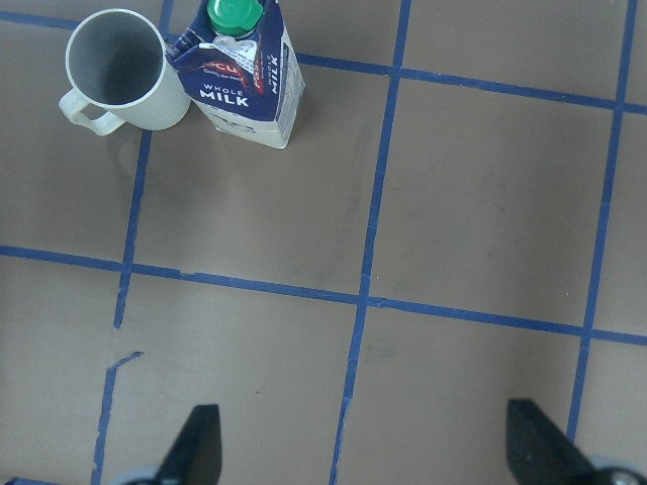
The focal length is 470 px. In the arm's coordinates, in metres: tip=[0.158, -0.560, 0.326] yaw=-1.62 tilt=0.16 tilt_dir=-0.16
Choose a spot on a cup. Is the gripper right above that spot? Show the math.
Cup: at (119, 73)
Going straight down, the gripper lands at: (333, 314)
Error right in the picture: about -0.206 m
Error up in the picture: about 0.244 m
Picture right, in the arm's axes = (cos(yaw), sin(yaw)) = (cos(-1.62), sin(-1.62)) = (-0.049, -0.999)
Picture up, in the arm's axes = (-sin(yaw), cos(yaw)) = (0.999, -0.049)
Move = error right * picture right + error up * picture up = -0.206 * (-0.049, -0.999) + 0.244 * (0.999, -0.049) = (0.254, 0.194) m
New position = tip + move = (0.158, -0.560) + (0.254, 0.194) = (0.412, -0.366) m
Length of the move = sqrt(0.254^2 + 0.194^2) = 0.320 m
Lined up (within 0.02 m)? 0.320 >= 0.02, so no
